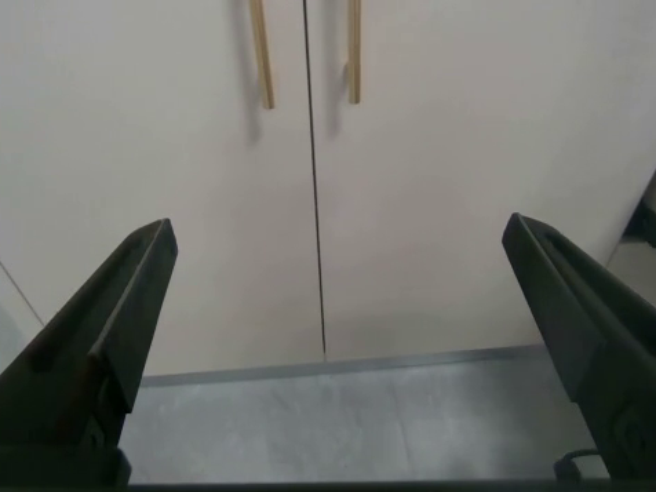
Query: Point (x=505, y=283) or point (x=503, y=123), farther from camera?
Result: point (x=505, y=283)
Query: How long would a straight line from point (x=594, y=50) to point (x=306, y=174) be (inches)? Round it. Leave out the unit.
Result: 12
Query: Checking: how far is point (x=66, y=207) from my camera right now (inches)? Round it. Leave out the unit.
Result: 19
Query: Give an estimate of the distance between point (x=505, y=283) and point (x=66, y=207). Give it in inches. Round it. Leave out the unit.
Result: 22
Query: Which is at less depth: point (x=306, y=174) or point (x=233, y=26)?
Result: point (x=233, y=26)
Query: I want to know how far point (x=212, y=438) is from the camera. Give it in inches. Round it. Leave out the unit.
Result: 28
